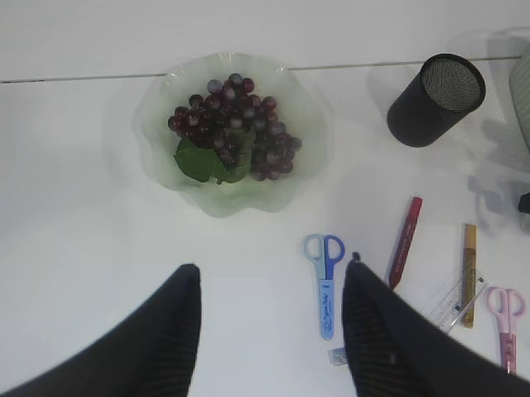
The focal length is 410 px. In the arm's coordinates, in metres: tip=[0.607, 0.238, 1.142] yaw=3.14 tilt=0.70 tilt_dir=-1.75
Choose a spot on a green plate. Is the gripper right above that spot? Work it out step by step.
Green plate: pixel (158, 108)
Where the gripper would land: (221, 313)
Error right in the picture ≈ -0.087 m
Error up in the picture ≈ 0.234 m
Picture right, in the arm's axes = (cos(yaw), sin(yaw)) = (cos(3.14), sin(3.14)) = (-1.000, 0.002)
Picture up, in the arm's axes = (-sin(yaw), cos(yaw)) = (-0.002, -1.000)
Move = error right × picture right + error up × picture up = -0.087 × (-1.000, 0.002) + 0.234 × (-0.002, -1.000) = (0.087, -0.234) m
New position = tip + move = (0.607, 0.238) + (0.087, -0.234) = (0.694, 0.004) m
Length of the move = √(0.087² + (-0.234)²) = 0.250 m
Lined up (within 0.02 m)? 0.250 ≥ 0.02, so no
